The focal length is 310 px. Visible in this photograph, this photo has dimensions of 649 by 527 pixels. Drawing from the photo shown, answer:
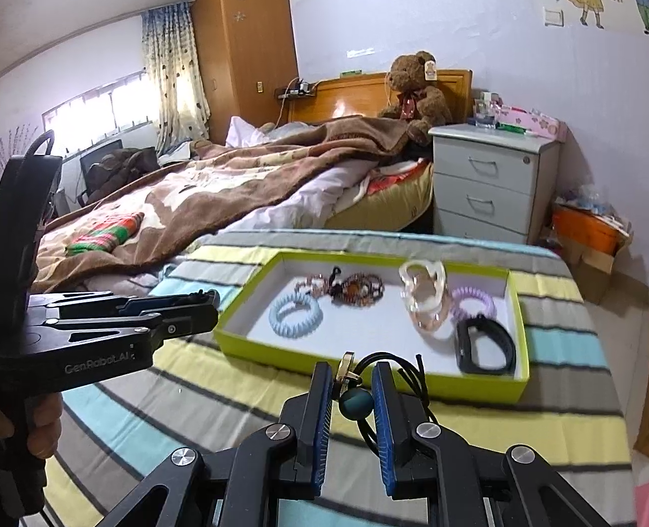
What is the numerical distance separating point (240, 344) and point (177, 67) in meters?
2.91

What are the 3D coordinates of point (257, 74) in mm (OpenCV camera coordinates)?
(-522, -1419, 1961)

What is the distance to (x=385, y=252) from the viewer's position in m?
0.42

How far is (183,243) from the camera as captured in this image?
67.5cm

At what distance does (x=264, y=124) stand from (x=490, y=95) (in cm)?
160.4

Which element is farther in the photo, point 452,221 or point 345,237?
point 452,221

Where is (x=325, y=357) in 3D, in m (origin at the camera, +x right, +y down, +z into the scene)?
(0.000, 0.071, 0.228)

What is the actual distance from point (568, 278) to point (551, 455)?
25.7 cm

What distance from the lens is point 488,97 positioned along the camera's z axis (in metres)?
1.10

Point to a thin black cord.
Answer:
(352, 402)

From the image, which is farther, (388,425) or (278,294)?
(278,294)

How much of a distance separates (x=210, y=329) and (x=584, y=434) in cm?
29.2

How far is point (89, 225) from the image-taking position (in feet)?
3.51

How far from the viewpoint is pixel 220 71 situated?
1.99 m

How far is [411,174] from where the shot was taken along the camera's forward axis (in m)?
1.07

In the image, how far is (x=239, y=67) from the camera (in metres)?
1.87

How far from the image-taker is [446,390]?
205 millimetres

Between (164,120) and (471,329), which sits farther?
(164,120)
